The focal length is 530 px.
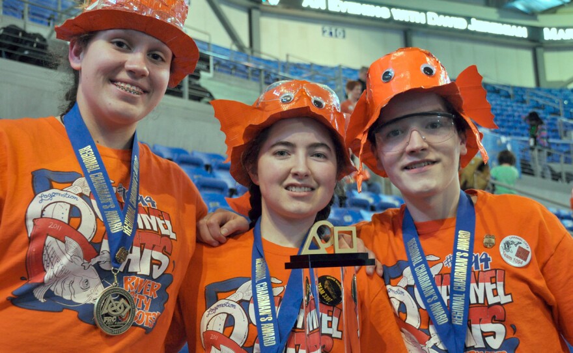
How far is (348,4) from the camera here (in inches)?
564

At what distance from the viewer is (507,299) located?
1.50 meters

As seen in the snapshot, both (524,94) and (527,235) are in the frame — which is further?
(524,94)

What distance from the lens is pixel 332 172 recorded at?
1.67 meters

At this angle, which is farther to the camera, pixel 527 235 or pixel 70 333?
pixel 527 235

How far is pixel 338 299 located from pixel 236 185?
3.15 metres

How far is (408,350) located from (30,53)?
4.70 metres

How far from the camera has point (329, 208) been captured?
199 centimetres

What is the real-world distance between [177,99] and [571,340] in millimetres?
5426

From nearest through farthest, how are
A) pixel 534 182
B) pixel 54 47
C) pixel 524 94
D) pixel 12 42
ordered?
pixel 54 47
pixel 12 42
pixel 534 182
pixel 524 94

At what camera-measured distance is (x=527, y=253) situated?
1536 mm

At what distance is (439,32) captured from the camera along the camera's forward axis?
51.2 ft

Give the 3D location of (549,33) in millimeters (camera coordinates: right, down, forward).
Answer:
(8098, -4395, 16344)

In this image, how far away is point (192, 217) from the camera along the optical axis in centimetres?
174

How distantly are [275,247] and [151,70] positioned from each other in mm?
670

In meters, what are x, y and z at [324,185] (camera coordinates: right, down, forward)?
(0.12, 0.03, 1.65)

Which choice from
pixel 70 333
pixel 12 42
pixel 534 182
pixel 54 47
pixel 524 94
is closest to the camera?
pixel 70 333

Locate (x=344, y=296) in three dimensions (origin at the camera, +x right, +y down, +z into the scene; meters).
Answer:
(0.15, 0.31, 1.36)

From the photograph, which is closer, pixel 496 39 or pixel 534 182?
pixel 534 182

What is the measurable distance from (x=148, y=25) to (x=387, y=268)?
3.37 ft

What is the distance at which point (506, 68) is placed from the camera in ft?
53.8

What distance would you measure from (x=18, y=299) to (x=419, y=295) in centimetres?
108

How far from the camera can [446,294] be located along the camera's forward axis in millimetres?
1551
